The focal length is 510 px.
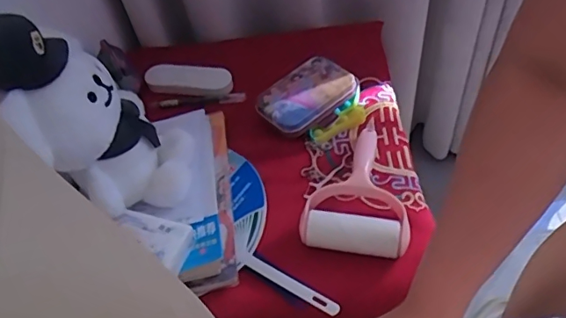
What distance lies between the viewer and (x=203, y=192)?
62.7 centimetres

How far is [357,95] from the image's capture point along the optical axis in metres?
0.73

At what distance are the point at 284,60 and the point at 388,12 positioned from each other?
0.679 ft

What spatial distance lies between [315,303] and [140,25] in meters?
0.58

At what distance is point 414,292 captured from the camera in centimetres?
40.4

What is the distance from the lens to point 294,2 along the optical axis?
2.857 feet

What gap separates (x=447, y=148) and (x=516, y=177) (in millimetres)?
847

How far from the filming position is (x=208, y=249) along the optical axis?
551 mm

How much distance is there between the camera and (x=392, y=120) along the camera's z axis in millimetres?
713

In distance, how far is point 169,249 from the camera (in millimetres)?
529

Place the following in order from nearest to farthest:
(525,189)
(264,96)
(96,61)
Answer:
(525,189) < (96,61) < (264,96)

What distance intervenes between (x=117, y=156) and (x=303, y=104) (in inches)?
10.17

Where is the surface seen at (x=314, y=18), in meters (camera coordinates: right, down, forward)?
(0.055, -0.248, 0.903)

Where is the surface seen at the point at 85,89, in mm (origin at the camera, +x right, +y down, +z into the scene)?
(-190, -67, 494)

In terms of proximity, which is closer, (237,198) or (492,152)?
(492,152)

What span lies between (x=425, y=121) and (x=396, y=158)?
54.1 centimetres

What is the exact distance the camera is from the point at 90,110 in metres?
0.50

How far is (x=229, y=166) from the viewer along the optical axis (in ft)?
2.20

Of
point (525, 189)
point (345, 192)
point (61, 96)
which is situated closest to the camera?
point (525, 189)

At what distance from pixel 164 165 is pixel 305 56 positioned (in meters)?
0.36

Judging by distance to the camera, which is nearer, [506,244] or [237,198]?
[506,244]

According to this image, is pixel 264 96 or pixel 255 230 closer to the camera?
pixel 255 230

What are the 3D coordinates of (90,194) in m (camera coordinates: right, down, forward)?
(-0.201, 0.037, 0.535)
